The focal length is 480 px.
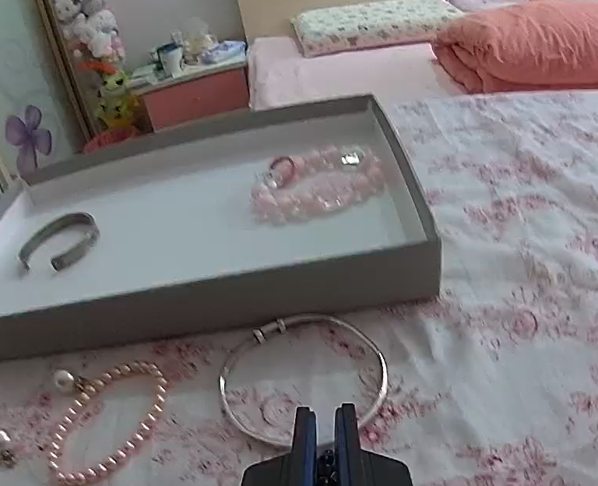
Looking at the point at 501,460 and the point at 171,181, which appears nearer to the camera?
the point at 501,460

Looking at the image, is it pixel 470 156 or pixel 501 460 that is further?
pixel 470 156

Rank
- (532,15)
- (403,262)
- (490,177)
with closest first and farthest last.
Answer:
(403,262) < (490,177) < (532,15)

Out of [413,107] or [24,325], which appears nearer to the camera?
[24,325]

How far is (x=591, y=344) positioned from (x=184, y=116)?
1.976m

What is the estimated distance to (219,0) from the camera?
201.3cm

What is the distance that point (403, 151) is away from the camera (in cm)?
27.8

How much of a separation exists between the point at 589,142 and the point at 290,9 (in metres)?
1.944

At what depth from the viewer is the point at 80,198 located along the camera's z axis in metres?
0.392

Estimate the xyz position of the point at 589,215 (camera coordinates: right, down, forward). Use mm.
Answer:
(175, -21, 255)

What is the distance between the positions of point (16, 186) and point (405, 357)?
37.7 cm

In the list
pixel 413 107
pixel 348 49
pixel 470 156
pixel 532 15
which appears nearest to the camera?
pixel 470 156

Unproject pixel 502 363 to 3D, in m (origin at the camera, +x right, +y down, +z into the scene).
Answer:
(0.086, 0.049, 0.185)

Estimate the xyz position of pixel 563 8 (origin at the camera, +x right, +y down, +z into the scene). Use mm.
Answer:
(707, -672, 1069)

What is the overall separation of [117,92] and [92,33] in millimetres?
300

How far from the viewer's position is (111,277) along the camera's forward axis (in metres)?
0.287

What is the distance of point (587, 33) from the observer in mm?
978

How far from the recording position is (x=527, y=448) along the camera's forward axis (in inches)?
5.96

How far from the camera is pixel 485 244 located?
250 mm

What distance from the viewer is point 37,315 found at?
8.61 inches

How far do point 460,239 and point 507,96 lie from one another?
0.248 metres

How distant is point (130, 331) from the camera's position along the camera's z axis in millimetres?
229

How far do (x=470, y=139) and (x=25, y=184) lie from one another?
15.51 inches
